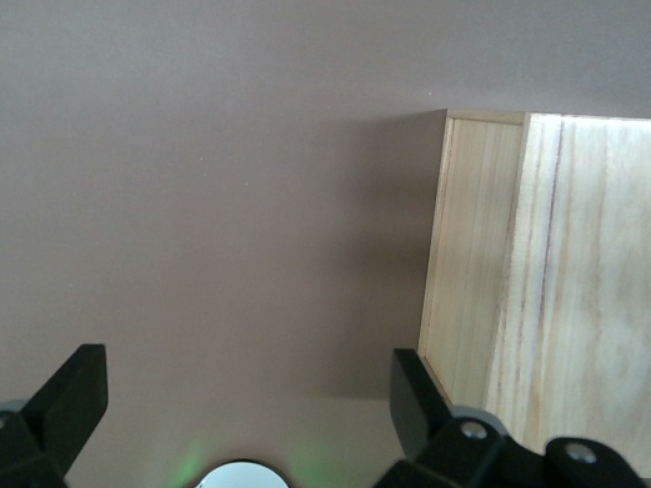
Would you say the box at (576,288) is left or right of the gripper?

The box at (576,288)? right.

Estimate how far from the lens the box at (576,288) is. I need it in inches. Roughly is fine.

Estimated at 17 inches.

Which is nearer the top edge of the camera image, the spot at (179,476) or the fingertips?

The fingertips are closer to the top edge than the spot at (179,476).

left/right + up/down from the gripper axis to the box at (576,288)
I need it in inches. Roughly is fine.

It's 11 inches to the right and 2 inches down.

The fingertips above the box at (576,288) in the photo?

No.

